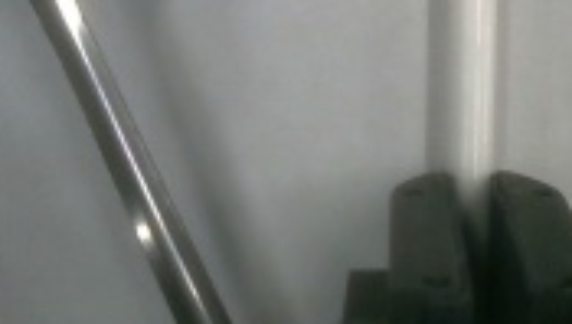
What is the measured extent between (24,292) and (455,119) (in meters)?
0.07

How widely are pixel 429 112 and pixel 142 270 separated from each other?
4.9cm

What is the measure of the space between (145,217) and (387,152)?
0.04 meters

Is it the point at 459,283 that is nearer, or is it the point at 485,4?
the point at 459,283

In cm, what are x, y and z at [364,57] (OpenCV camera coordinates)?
(1.2, -1.6, 10.8)

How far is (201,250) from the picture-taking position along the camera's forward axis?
0.11 m

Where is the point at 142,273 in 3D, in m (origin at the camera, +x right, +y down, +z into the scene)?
(-0.021, 0.017, 0.111)

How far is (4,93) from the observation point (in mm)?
110

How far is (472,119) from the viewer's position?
94 millimetres

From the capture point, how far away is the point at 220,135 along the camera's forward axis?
0.11 m

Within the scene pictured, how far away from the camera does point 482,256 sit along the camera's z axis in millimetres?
89

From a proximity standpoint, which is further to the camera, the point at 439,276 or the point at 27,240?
the point at 27,240

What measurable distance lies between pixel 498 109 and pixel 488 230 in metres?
0.02

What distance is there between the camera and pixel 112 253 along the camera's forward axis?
111 millimetres

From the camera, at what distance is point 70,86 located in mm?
109

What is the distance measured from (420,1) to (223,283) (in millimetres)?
52

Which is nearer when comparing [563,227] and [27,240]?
[563,227]

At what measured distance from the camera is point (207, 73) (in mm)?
109

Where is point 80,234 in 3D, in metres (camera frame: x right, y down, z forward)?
(-0.030, 0.011, 0.111)

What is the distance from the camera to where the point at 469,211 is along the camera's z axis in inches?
3.59
